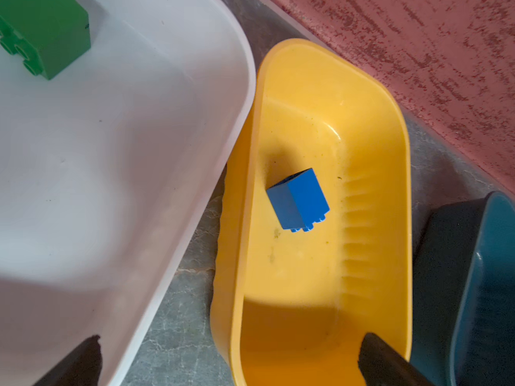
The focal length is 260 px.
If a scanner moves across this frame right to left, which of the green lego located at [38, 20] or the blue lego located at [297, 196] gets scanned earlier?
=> The blue lego.
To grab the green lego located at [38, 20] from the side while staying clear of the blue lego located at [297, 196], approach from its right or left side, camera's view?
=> Left.
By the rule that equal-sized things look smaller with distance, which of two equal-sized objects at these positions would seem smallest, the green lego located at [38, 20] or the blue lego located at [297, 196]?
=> The blue lego.
